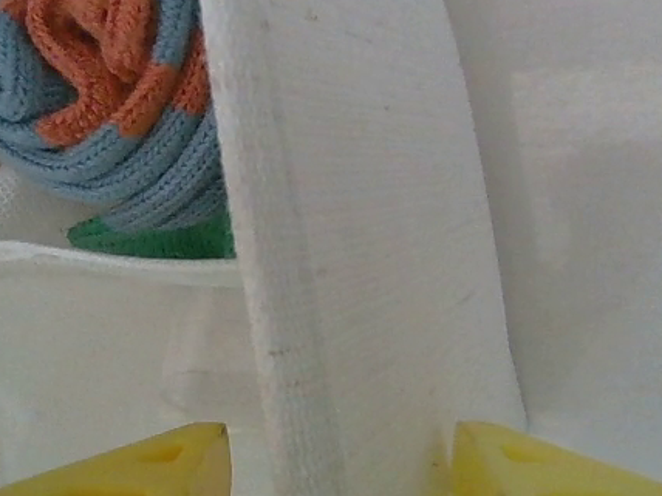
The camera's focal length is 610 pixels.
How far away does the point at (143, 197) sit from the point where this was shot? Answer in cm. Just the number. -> 8.9
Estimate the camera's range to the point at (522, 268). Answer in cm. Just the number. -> 14.8
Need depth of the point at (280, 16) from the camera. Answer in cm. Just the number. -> 6.1
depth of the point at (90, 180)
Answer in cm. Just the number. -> 8.6
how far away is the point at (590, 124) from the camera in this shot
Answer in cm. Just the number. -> 13.9
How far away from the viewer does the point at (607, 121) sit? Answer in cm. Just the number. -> 13.8
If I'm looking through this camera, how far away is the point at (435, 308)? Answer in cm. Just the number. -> 10.0
